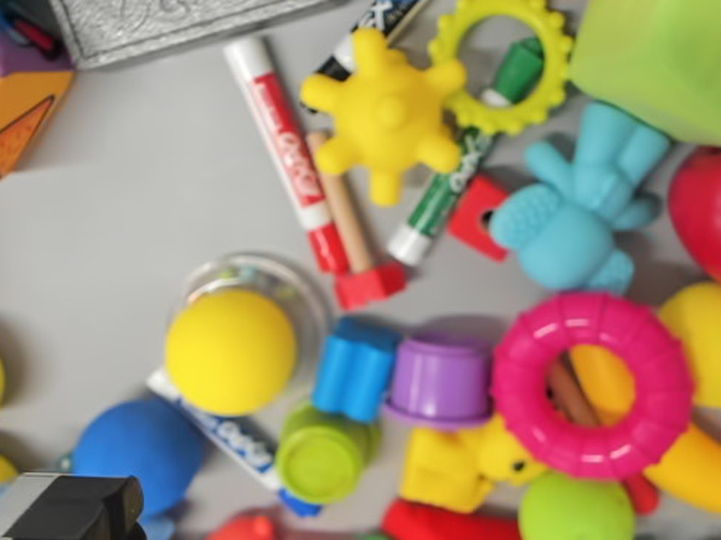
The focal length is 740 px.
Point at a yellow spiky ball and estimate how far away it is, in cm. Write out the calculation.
Position in the image: (386, 112)
Endpoints: (301, 86), (461, 150)
Size in the image = sqrt((461 - 301)**2 + (150 - 86)**2) = 172 px
Real size ~ 7.8 cm
Depth = focal length * real size / size in the image = 740 * 7.8 / 172 = 33.6 cm
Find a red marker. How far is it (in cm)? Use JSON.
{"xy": [288, 153], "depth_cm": 36.5}
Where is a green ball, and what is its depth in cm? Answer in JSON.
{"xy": [576, 526], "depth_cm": 37.9}
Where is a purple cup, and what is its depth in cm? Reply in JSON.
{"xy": [441, 379], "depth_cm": 36.6}
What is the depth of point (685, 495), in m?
0.396
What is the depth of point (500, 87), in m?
0.347
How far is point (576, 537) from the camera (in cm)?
37.9
